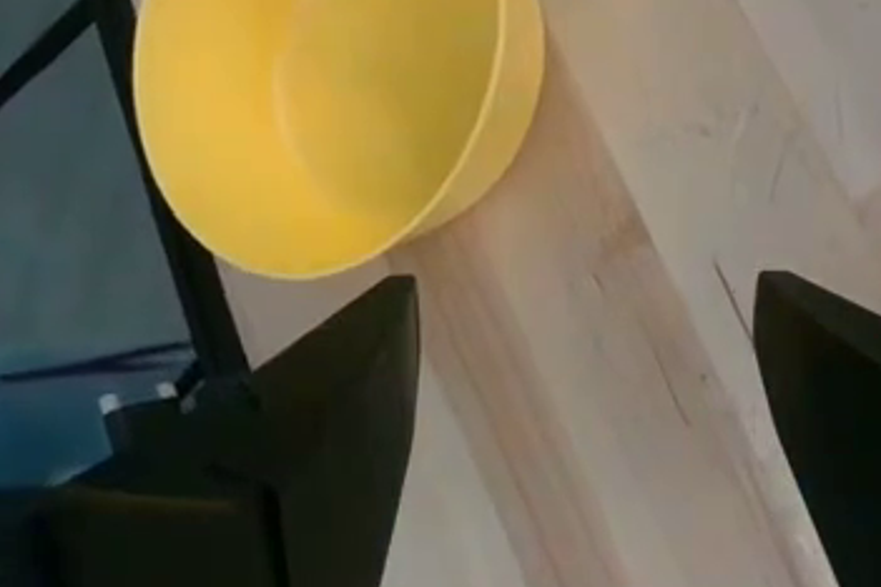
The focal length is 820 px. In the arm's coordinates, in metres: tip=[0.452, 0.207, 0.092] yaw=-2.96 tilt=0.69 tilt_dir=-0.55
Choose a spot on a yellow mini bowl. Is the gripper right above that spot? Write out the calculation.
Yellow mini bowl: at (340, 31)
Spot straight below the gripper: (787, 293)
Error right in the image ≈ -0.131 m
Error up in the image ≈ 0.077 m
Image right, in the arm's axes = (cos(yaw), sin(yaw)) = (cos(-2.96), sin(-2.96)) = (-0.984, -0.181)
Image up, in the arm's axes = (-sin(yaw), cos(yaw)) = (0.181, -0.984)
Move = error right × image right + error up × image up = -0.131 × (-0.984, -0.181) + 0.077 × (0.181, -0.984) = (0.143, -0.052) m
New position = tip + move = (0.452, 0.207) + (0.143, -0.052) = (0.595, 0.155) m
Distance to move = √(0.143² + (-0.052)²) = 0.152 m
Lined up (within 0.02 m)? 0.152 ≥ 0.02, so no
